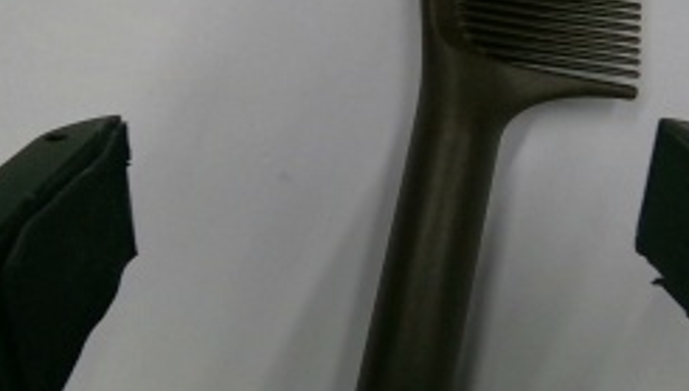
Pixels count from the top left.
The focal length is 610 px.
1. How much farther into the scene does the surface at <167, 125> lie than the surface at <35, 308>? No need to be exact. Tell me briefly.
By about 8cm.
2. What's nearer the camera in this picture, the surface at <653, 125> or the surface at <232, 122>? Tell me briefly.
The surface at <653, 125>, it seems.
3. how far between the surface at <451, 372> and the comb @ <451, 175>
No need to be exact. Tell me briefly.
About 4cm, straight-line.
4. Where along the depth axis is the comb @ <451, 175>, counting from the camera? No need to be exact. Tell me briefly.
Roughly 13cm from the viewpoint.
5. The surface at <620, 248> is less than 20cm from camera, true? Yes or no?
Yes.
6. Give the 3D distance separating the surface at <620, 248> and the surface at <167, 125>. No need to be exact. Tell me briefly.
About 11cm, straight-line.
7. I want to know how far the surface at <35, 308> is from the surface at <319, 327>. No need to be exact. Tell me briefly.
The distance is about 8cm.
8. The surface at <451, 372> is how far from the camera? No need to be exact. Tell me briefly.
Maybe 13cm.
